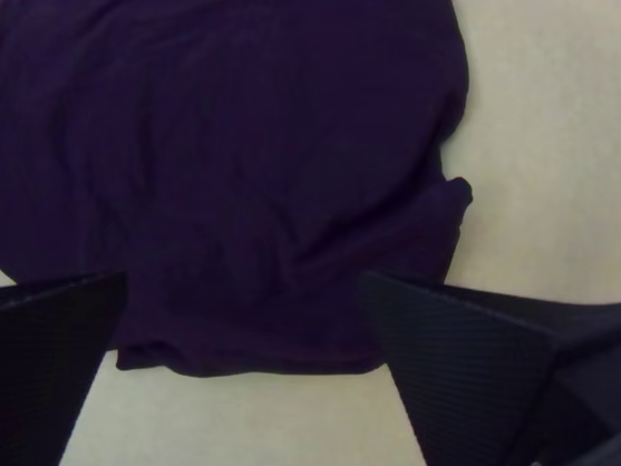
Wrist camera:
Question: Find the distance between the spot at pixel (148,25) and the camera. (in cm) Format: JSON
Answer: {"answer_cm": 32.1}

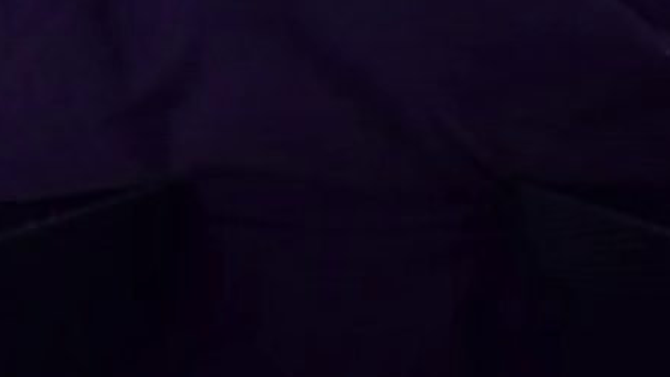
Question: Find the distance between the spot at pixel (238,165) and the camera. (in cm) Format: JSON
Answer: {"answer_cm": 10.5}

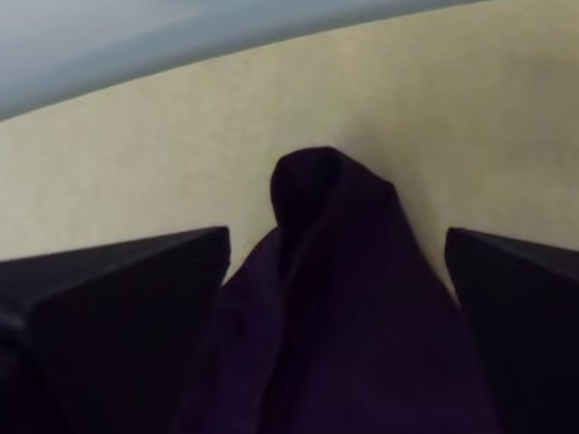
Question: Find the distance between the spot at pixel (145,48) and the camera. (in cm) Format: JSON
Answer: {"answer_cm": 23.3}

